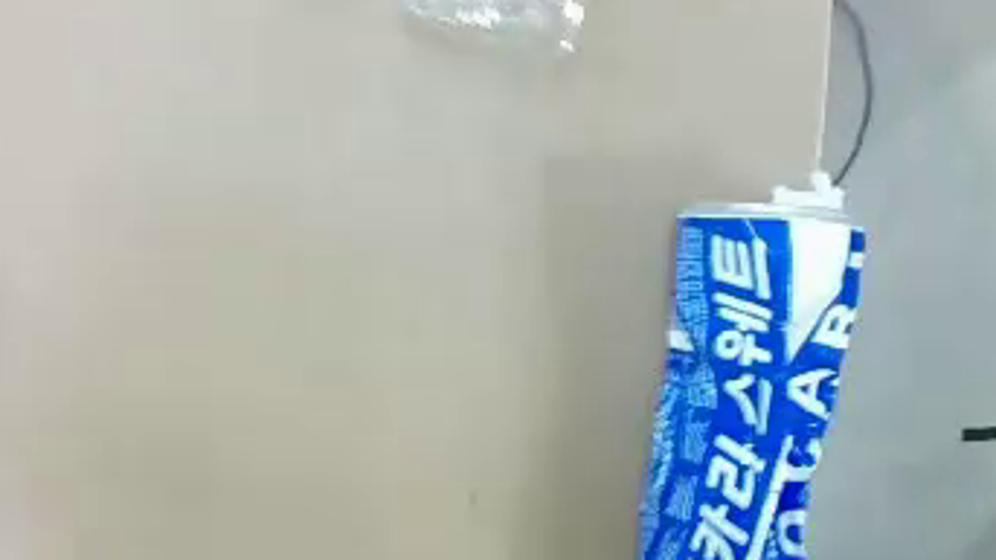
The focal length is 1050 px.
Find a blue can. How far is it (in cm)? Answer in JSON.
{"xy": [756, 442], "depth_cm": 26.9}
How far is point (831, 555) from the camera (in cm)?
131.4
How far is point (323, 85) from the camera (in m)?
0.281
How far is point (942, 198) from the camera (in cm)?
124.1
